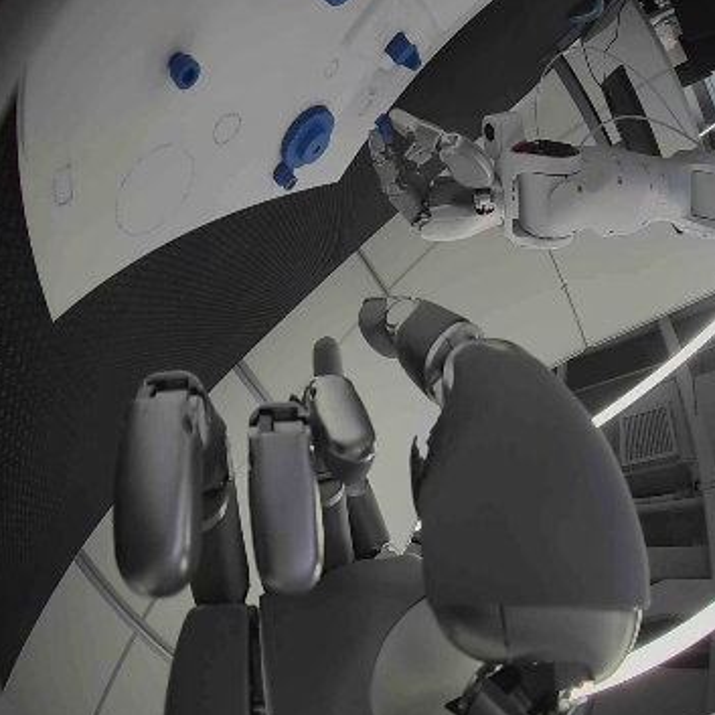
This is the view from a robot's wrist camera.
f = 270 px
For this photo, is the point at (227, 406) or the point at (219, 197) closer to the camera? point at (219, 197)
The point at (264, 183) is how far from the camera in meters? 0.268
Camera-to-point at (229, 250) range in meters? 0.332
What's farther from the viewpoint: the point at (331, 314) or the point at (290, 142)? point at (331, 314)
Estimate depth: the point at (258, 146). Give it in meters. 0.214
